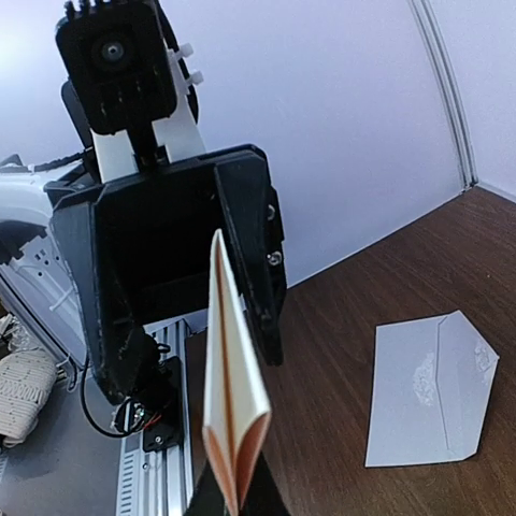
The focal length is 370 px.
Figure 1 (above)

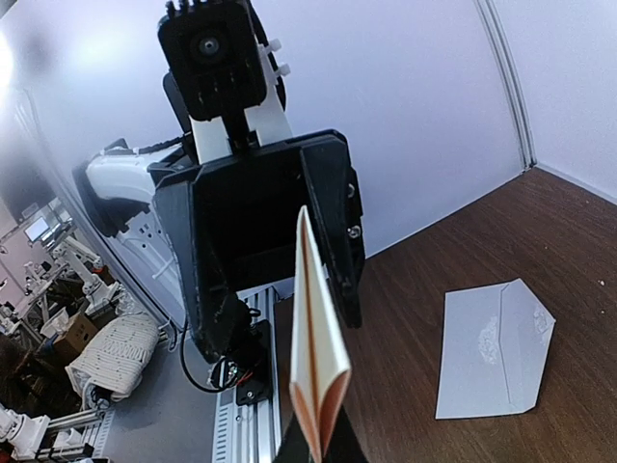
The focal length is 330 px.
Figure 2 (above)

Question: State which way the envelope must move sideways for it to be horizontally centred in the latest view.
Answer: left

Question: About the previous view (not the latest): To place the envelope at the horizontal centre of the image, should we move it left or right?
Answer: left

